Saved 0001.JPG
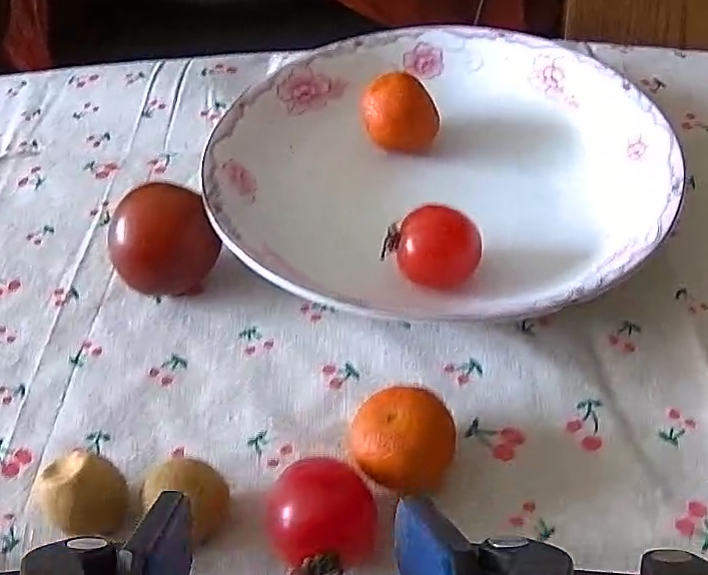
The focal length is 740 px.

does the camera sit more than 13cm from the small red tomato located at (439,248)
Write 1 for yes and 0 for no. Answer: 1
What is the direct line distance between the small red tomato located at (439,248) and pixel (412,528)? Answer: 13.5cm
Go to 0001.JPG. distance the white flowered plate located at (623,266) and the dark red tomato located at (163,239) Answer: 15.4cm
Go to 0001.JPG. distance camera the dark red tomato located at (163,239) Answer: 25.4cm
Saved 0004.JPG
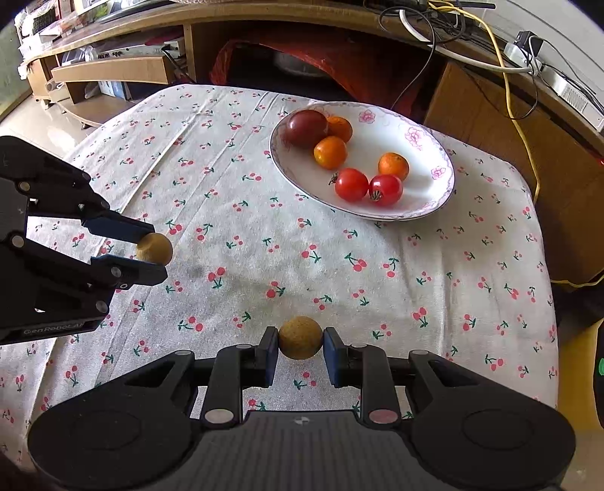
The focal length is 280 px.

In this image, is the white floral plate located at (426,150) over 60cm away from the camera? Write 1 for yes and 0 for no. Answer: 0
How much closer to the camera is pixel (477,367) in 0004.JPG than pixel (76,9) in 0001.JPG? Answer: 30.6cm
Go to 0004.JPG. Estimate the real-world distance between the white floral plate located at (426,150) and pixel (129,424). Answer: 32.4cm
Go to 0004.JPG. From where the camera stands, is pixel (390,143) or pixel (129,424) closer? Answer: pixel (129,424)
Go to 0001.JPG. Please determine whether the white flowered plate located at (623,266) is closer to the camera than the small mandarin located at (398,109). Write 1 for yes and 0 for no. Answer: 1
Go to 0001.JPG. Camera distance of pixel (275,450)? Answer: 22.6cm
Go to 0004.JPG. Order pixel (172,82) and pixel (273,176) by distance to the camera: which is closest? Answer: pixel (273,176)
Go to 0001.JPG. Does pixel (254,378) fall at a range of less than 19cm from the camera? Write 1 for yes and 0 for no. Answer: 0
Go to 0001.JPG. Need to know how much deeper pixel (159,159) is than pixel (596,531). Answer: 13.9cm
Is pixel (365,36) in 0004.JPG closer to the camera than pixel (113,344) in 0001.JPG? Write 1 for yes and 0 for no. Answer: 0
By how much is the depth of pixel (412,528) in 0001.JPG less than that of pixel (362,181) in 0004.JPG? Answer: 10.7cm
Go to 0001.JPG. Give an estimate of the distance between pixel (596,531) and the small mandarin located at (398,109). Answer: 18.3cm
